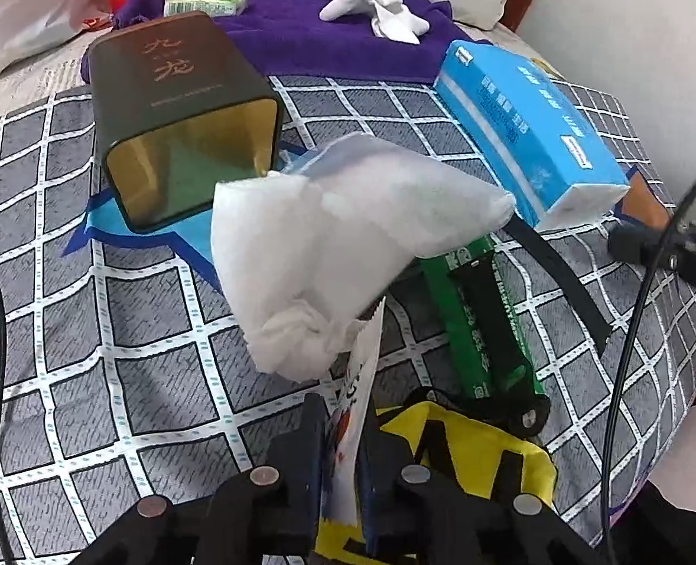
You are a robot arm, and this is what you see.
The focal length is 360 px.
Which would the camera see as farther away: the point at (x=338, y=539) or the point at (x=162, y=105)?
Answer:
point at (x=162, y=105)
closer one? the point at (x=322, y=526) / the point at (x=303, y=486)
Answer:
point at (x=303, y=486)
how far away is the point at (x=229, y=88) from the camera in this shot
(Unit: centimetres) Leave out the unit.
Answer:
13.1
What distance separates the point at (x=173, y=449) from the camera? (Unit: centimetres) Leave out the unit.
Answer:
11.1
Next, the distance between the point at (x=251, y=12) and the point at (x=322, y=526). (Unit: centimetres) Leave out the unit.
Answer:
41.3
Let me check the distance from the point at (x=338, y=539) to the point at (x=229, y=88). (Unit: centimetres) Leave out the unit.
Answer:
17.7
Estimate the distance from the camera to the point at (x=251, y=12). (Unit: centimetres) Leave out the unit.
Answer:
28.5
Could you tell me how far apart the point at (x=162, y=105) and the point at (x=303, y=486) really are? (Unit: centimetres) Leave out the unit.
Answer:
14.2
